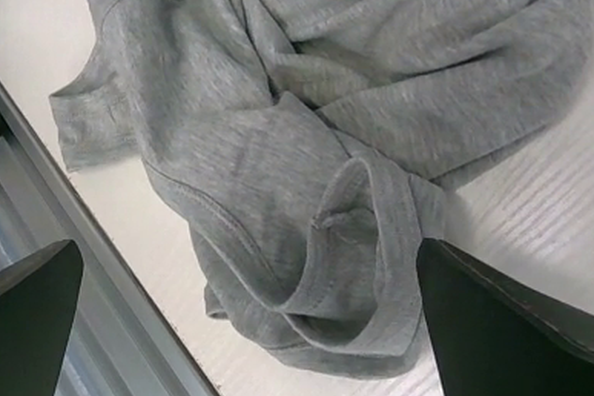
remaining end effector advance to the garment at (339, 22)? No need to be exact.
approximately 5 in
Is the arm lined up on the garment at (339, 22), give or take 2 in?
yes
